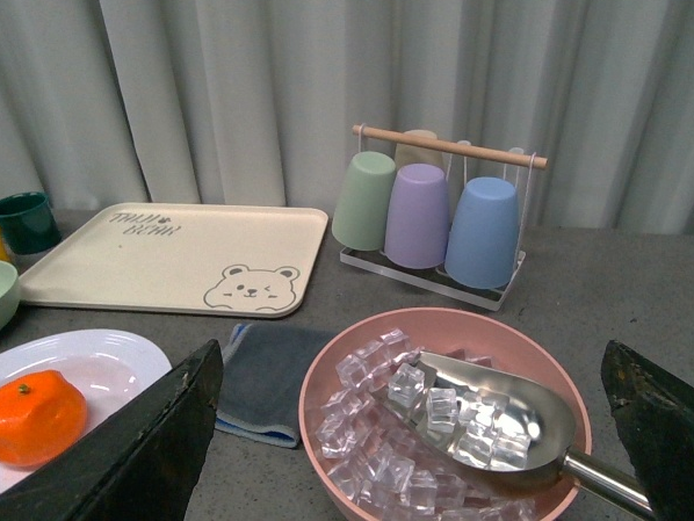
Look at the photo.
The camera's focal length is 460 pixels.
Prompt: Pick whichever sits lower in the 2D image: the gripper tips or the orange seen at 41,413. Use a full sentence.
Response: The orange seen at 41,413 is lower in the 2D image.

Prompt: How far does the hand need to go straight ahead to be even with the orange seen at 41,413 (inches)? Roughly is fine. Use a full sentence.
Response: Looking down the gripper's axis, the fingertips are behind the orange seen at 41,413 by 7 inches.

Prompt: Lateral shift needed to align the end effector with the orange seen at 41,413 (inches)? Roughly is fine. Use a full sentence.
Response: The arm's lateral step to align the jaws with the orange seen at 41,413 is 11 inches to the left.

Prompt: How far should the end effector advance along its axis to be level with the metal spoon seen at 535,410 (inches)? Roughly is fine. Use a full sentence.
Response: The fingertips would come level with the metal spoon seen at 535,410 after a forward move of 6 inches.

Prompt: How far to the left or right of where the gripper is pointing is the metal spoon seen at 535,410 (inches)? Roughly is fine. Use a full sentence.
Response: Measured sideways from the fingers, the position of the metal spoon seen at 535,410 is 4 inches to the right.

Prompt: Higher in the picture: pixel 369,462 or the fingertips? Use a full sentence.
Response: In the picture, the fingertips appear higher than pixel 369,462.

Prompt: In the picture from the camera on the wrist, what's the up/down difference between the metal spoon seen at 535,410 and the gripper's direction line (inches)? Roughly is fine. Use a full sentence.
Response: The gripper's vertical error to the metal spoon seen at 535,410, expressed in its own frame, is 7 inches down.

